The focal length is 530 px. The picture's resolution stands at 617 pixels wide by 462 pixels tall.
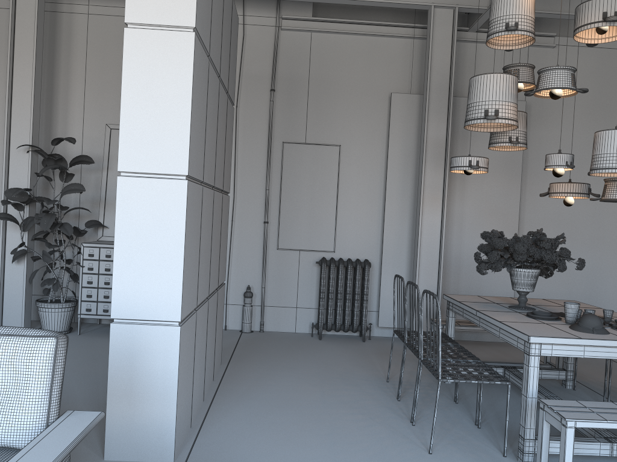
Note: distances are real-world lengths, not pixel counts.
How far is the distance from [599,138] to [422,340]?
184cm

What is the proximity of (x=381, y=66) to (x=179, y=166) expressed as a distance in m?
4.33

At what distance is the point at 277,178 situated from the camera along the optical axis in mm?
6599

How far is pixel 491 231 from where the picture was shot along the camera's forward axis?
4514 millimetres

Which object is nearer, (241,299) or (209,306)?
(209,306)

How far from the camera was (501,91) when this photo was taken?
4.09 metres

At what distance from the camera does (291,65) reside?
6.57 meters

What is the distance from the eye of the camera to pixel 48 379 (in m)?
2.02

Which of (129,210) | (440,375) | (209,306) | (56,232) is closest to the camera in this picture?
(129,210)

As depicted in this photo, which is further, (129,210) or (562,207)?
(562,207)

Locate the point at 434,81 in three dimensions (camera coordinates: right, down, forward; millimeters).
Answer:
(1413, -1684, 6009)

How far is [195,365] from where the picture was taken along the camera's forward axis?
11.7 ft

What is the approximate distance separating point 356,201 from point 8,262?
4037mm

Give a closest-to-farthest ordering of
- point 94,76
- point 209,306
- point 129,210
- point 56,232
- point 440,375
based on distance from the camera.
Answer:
1. point 129,210
2. point 440,375
3. point 209,306
4. point 56,232
5. point 94,76

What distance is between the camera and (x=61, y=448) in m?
1.80

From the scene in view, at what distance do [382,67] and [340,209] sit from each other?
6.01ft

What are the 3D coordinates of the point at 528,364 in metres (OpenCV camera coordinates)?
(1.32, 0.80, 3.19)

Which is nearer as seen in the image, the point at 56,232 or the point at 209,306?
the point at 209,306

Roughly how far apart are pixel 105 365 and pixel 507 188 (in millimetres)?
4901

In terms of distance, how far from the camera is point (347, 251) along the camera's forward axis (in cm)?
665

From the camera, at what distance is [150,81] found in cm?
295

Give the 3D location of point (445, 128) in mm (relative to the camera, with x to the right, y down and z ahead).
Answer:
(1546, -1159, 6026)

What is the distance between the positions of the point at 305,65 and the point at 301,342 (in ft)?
11.0
